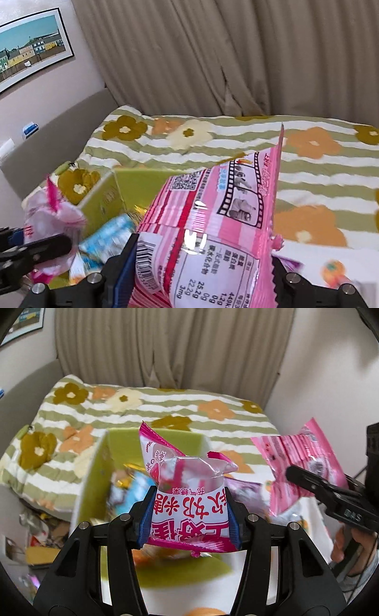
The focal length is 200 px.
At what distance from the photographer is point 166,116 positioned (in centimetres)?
152.8

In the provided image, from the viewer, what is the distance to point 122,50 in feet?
4.434

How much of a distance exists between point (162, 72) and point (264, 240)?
1.519 metres

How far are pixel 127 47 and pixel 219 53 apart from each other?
0.710m

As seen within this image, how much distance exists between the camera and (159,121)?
1415 millimetres

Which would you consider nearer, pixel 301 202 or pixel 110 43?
pixel 301 202

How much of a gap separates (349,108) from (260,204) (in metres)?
1.394

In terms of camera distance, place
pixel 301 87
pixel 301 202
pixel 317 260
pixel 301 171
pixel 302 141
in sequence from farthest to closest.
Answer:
pixel 301 87 → pixel 302 141 → pixel 301 171 → pixel 301 202 → pixel 317 260

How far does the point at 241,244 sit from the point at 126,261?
2.06 inches

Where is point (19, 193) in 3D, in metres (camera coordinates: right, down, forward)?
(-1.040, 0.183, 0.889)

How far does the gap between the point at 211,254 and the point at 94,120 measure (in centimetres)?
153.0

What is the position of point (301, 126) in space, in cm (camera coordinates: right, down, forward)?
(59.6, -16.8, 96.1)

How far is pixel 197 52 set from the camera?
1187 millimetres

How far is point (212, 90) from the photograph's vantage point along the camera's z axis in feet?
4.279

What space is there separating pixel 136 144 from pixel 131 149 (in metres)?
0.049

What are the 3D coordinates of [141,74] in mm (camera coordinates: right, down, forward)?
(-364, -627, 1465)

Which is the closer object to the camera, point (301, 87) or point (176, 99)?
point (301, 87)

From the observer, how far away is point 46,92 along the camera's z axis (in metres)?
1.137

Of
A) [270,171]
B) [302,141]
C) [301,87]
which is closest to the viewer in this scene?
[270,171]

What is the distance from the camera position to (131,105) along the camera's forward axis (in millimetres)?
1646

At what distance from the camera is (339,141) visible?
2.619 ft

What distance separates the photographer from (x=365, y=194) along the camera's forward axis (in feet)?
1.686

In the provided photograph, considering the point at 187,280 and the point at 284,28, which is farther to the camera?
the point at 284,28
